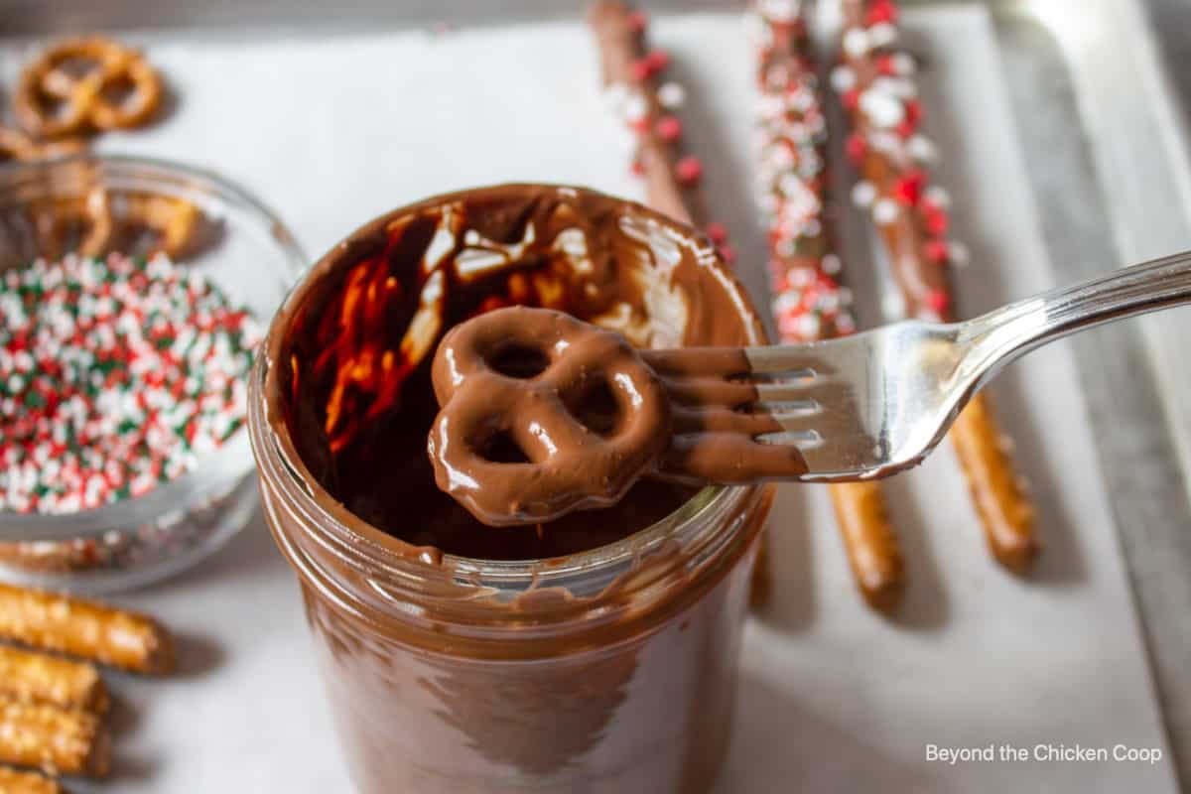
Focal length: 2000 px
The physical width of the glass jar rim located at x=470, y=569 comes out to 75 mm.
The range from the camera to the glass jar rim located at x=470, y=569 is 297 mm.
